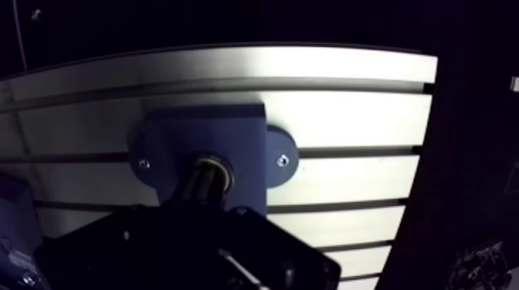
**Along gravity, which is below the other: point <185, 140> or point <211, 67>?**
point <211, 67>

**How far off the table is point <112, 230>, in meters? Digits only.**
0.095

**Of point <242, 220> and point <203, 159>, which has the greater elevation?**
point <242, 220>

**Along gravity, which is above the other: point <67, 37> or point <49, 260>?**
point <49, 260>

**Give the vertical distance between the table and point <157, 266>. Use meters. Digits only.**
0.120

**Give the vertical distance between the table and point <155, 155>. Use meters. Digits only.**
0.025

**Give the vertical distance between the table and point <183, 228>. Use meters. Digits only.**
0.094

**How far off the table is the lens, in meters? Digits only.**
0.183

